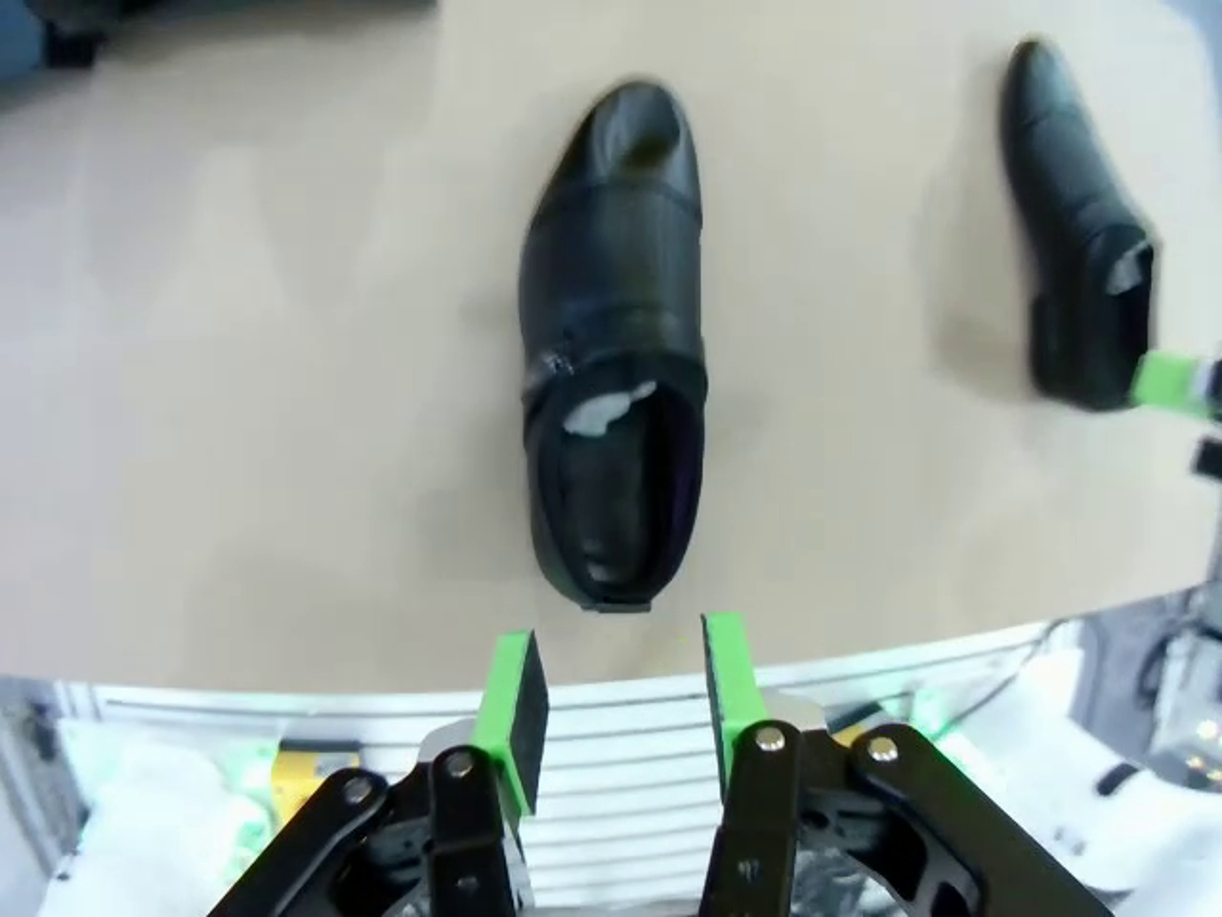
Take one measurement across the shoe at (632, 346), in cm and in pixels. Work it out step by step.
Real size ~ 8.1 cm
Edges: (526, 350), (702, 344)
Apparent size = sqrt((702 - 526)**2 + (350 - 344)**2) = 176 px
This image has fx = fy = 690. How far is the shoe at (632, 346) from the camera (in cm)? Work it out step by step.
Distance = focal length * real size / apparent size = 690 * 8.1 / 176 = 31.8 cm
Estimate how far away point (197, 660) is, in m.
0.36
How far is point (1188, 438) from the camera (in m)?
0.48
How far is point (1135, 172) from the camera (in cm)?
42.3
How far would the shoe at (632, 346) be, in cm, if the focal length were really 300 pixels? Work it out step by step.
Distance = focal length * real size / apparent size = 300 * 8.1 / 176 = 13.8 cm
